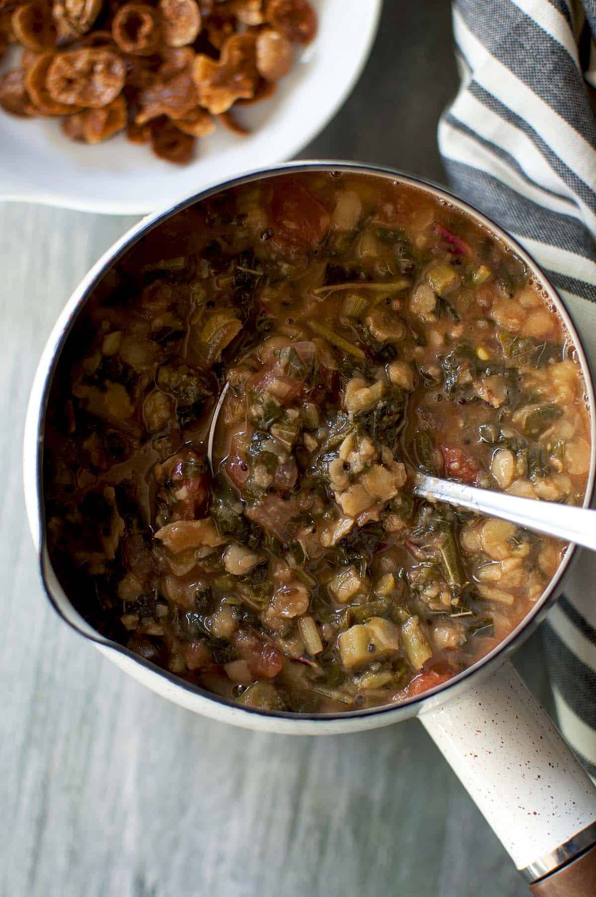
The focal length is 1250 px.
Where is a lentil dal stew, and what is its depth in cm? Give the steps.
Location: (309, 441)
Endpoints: (125, 643), (497, 240)
Size in the image = √((497 - 125)² + (643 - 240)²) = 548 px
True size ≈ 16.5 cm
Depth = focal length × true size / size in the image = 1250 × 16.5 / 548 = 37.6 cm
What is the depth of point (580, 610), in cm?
40.8
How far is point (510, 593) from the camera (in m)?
0.370
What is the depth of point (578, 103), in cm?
39.4
